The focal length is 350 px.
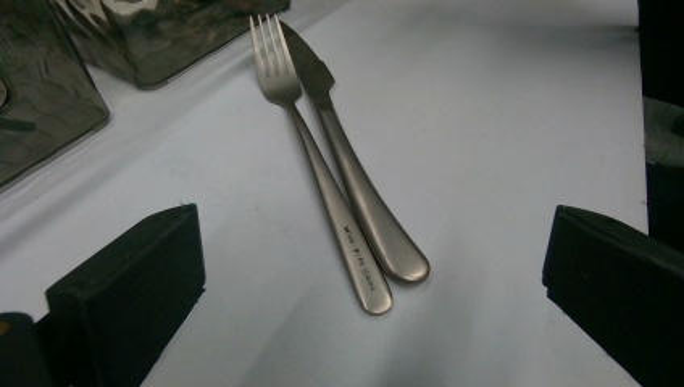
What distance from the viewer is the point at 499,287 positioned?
5.68 inches

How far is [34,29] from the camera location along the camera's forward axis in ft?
0.468

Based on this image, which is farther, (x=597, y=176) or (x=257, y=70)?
(x=257, y=70)

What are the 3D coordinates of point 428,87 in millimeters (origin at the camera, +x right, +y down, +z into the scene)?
(57, -70, 231)

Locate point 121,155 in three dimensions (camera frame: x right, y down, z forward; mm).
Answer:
(-110, -19, 174)

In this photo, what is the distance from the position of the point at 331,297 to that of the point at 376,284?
1.9 cm

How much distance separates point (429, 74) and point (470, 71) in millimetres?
31

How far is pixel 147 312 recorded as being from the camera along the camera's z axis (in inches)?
2.67

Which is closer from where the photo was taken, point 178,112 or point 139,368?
point 139,368

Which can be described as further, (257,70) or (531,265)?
(257,70)

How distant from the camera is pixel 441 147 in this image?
0.195 meters

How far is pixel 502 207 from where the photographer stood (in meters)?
0.171

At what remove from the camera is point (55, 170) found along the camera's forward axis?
0.165m

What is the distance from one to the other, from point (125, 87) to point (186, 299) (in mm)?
181

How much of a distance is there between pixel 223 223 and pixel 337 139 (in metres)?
0.073

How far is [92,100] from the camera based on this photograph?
176 mm

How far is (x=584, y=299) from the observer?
7.3 centimetres

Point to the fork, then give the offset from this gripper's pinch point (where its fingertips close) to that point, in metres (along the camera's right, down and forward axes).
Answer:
(320,165), offset (-0.021, -0.022, 0.061)
